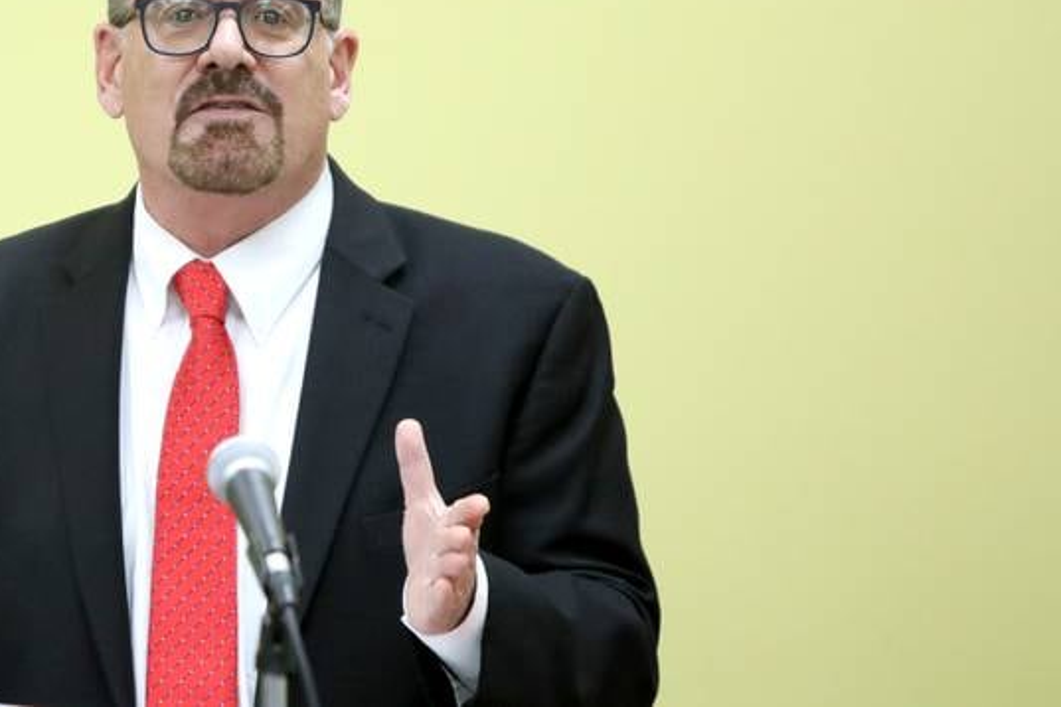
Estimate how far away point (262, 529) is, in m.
4.44
